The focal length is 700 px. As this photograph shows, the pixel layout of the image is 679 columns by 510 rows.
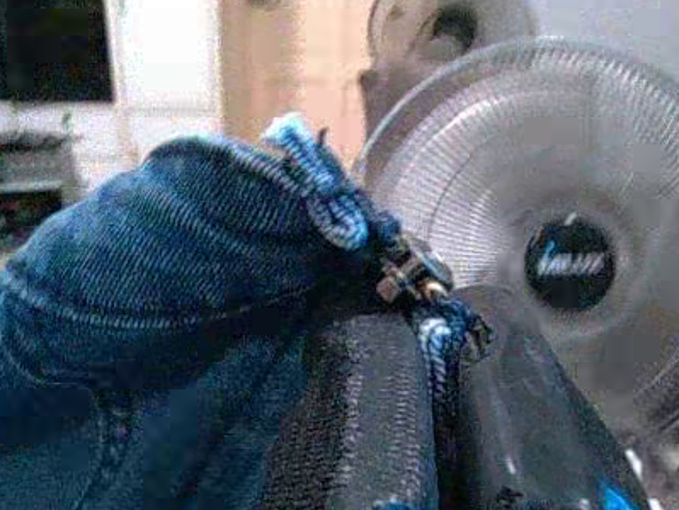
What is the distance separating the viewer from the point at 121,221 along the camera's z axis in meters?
0.10

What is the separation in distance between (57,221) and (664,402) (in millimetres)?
594

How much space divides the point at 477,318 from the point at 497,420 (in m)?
0.02

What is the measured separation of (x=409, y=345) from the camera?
73 mm

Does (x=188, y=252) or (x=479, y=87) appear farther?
(x=479, y=87)

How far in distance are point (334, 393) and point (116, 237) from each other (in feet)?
0.16

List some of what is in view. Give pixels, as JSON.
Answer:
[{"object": "standing fan", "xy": [565, 228]}]

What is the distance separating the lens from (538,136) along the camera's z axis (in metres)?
0.55

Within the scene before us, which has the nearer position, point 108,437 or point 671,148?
point 108,437

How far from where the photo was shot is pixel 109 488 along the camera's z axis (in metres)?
0.11

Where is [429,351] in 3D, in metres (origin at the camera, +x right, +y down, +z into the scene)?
(0.010, 0.011, 0.078)

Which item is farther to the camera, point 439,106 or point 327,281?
point 439,106

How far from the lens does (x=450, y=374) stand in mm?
78

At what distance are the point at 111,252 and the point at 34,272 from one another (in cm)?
1.4

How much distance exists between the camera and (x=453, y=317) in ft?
0.27

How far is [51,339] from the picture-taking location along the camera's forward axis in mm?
106

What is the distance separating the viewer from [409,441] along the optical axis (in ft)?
0.20

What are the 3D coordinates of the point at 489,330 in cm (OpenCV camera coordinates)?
(1.7, 0.9, 7.8)
